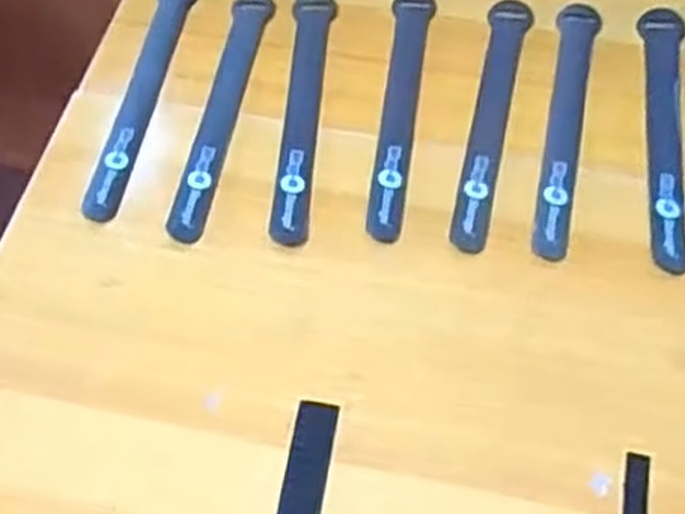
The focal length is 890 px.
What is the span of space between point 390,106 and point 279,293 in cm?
14.8

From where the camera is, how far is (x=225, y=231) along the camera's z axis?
477 mm

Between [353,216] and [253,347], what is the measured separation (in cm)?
9.8

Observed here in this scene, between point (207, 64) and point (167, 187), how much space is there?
98 mm

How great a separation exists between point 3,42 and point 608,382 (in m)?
0.75

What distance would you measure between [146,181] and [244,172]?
5.5cm

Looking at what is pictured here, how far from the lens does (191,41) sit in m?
0.56

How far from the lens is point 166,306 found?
43.7 centimetres

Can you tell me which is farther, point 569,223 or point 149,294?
point 569,223

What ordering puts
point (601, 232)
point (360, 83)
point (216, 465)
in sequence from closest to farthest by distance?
1. point (216, 465)
2. point (601, 232)
3. point (360, 83)

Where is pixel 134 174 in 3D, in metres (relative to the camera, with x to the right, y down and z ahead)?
(-0.117, -0.047, 0.498)

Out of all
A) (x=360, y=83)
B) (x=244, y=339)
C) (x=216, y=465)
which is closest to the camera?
(x=216, y=465)

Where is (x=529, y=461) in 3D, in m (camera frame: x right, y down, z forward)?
(0.085, 0.094, 0.412)

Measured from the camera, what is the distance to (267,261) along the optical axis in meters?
0.47

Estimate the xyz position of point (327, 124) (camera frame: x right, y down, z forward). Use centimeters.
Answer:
(-0.9, -7.7, 52.7)

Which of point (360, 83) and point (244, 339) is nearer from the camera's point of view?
point (244, 339)

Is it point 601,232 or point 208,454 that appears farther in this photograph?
point 601,232

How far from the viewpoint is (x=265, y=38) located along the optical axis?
1.846 ft

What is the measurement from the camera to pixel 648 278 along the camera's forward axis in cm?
46.7

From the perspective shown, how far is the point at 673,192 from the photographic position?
19.70 inches

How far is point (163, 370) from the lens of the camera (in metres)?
0.41

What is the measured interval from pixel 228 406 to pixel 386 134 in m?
0.20

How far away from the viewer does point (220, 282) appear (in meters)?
0.45
